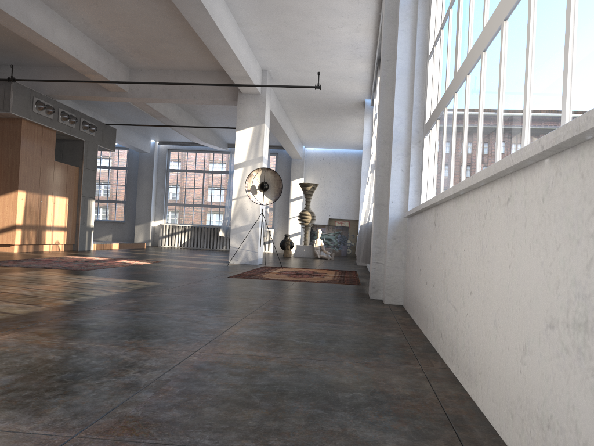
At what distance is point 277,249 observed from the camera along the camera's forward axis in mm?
19382

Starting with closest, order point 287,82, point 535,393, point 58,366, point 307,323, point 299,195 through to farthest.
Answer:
point 535,393 < point 58,366 < point 307,323 < point 287,82 < point 299,195

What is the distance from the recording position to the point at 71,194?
40.4 ft

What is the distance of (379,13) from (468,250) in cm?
637

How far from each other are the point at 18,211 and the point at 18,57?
3.14 meters

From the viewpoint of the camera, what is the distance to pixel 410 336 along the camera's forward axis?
10.7 feet

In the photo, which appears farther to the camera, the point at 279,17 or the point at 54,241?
the point at 54,241

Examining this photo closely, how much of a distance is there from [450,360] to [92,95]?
10643mm

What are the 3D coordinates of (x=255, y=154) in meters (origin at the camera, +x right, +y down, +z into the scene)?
(-1.29, -1.62, 10.46)

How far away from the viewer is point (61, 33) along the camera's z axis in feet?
27.3

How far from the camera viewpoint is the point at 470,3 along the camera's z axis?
9.59 ft

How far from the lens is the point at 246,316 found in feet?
12.2

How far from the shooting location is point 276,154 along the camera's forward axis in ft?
63.7

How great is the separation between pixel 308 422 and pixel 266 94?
9.56m

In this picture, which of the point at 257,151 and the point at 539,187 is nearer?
the point at 539,187

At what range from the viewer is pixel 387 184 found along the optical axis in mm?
5276

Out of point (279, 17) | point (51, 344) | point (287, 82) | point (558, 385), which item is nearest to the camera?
point (558, 385)

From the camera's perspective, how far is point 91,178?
13.0 meters

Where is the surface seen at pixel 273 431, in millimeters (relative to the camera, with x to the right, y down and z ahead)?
(-136, 593, 1544)

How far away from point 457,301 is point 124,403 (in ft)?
4.76

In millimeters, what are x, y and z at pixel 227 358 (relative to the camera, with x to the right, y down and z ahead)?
(-430, 587, 2426)

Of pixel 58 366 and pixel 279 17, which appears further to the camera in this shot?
pixel 279 17

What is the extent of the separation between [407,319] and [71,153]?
11316mm
